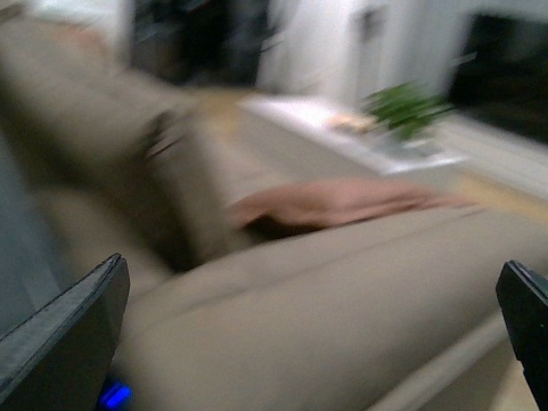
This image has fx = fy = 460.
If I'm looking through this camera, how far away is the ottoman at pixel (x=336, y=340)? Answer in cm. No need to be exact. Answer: about 46 centimetres
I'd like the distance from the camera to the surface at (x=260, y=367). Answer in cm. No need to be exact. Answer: about 40 centimetres
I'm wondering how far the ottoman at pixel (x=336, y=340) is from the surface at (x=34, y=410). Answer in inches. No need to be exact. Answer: about 16 inches
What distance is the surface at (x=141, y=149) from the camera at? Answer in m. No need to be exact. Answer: about 0.55 metres
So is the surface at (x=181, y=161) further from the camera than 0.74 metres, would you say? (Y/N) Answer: N
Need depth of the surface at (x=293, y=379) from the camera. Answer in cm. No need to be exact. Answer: about 41 centimetres
